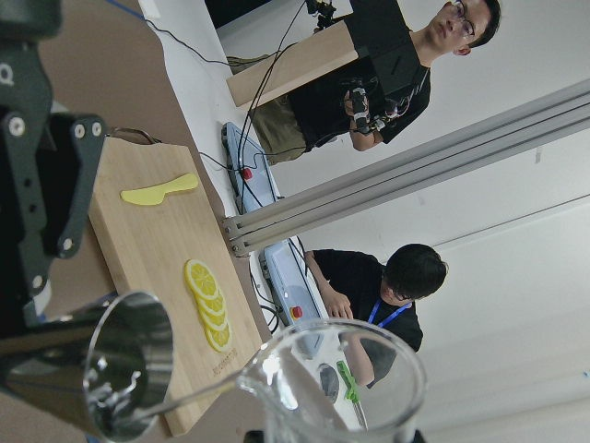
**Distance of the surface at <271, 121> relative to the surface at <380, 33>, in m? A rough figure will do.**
approximately 0.6 m

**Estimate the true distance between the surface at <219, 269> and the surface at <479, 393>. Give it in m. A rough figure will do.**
approximately 2.4 m

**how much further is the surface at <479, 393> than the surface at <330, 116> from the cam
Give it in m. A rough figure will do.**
approximately 0.9 m

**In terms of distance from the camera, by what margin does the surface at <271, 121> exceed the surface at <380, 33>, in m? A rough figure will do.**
approximately 0.4 m

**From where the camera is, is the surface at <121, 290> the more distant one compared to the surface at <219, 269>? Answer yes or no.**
no

